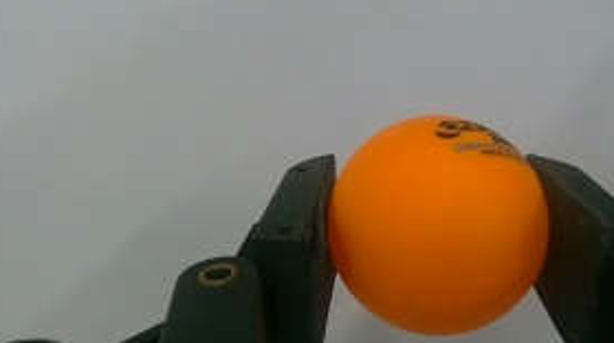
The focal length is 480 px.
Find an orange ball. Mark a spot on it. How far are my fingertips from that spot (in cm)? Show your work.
Where the fingertips would meet: at (423, 197), depth ≈ 11.2 cm
Orange ball: at (436, 205), depth ≈ 7.8 cm
Ahead = object depth - fingertip depth = 7.8 - 11.2 = -3.4 cm
Right of the fingertips ≈ -0.1 cm
Down from the fingertips ≈ 0.1 cm
Distance = √(ahead² + right² + down²) = √((-3.4)² + (-0.1)² + 0.1²) = 3.4 cm
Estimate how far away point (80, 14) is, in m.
0.181
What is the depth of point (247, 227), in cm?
15.5
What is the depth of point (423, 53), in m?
0.195
